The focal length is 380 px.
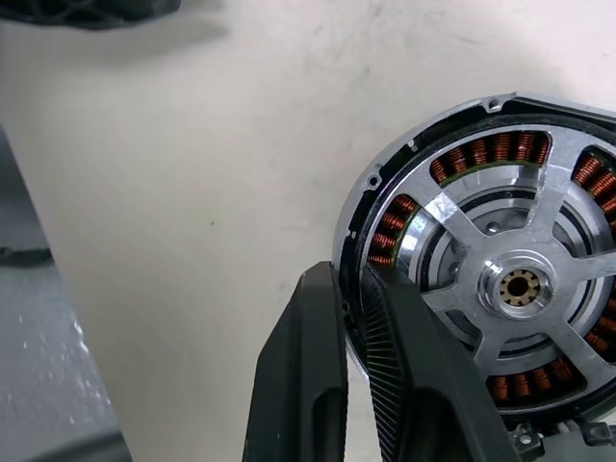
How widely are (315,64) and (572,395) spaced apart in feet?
0.439

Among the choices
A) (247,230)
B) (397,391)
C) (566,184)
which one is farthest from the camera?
(247,230)

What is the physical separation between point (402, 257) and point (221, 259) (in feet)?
0.220

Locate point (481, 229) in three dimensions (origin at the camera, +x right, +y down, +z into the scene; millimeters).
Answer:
(45, -1, 98)

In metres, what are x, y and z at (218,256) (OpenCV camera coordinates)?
(-0.031, 0.008, 0.138)

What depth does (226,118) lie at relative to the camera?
5.70 inches

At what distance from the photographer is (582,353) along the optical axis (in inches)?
3.64

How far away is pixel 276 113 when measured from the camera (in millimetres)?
145

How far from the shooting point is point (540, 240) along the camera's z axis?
9.0 cm

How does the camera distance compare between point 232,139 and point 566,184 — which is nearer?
point 566,184

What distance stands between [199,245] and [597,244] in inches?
4.71

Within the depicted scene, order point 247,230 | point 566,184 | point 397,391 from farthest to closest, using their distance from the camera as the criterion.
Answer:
1. point 247,230
2. point 566,184
3. point 397,391

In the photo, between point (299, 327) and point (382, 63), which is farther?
point (382, 63)

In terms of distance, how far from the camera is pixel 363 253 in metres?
0.099

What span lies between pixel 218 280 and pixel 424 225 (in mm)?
75

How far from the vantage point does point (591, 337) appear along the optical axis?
96mm

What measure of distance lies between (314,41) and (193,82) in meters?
0.049

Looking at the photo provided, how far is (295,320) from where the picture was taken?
7.2cm

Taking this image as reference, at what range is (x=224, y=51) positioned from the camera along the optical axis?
0.148 meters

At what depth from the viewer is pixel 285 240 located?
0.457 ft

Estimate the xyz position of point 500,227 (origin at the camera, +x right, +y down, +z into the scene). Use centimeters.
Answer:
(5.0, -0.2, 9.7)

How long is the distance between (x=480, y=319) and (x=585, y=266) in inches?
1.09

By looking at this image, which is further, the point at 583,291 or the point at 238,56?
the point at 238,56
